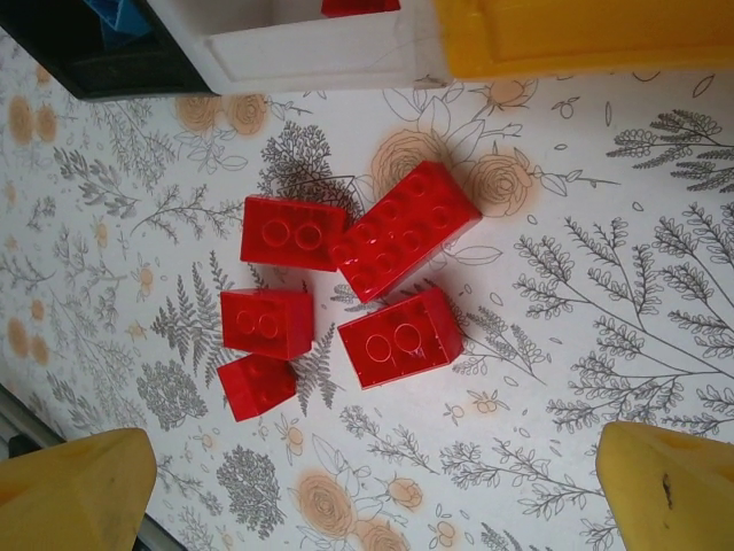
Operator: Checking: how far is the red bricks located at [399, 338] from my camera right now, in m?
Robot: 0.197 m, roughly.
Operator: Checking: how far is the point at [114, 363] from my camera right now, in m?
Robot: 0.351 m, roughly.
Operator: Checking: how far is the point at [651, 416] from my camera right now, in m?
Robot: 0.171 m, roughly.
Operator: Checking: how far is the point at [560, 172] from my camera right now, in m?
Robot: 0.176 m, roughly.
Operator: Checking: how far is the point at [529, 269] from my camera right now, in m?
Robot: 0.187 m, roughly.
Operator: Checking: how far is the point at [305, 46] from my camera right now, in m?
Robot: 0.177 m, roughly.
